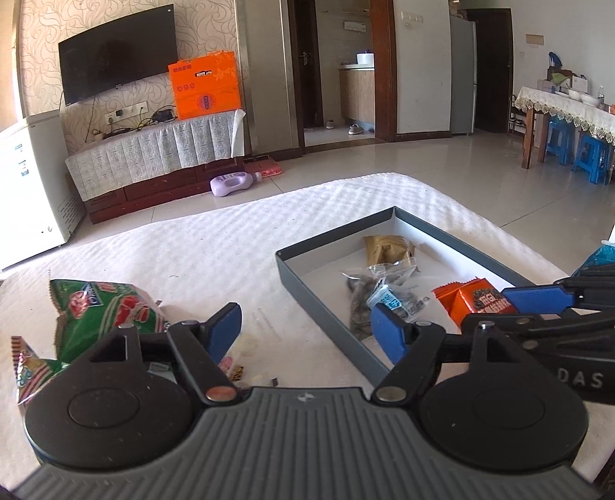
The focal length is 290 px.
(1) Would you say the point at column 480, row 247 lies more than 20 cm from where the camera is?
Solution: yes
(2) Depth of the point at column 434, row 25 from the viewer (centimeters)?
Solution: 214.7 cm
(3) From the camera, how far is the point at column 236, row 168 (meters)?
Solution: 1.823 m
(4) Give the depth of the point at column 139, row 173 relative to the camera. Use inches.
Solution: 61.9 in
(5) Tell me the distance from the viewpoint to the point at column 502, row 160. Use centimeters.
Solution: 220.1 cm
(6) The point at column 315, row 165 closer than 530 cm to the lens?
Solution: yes
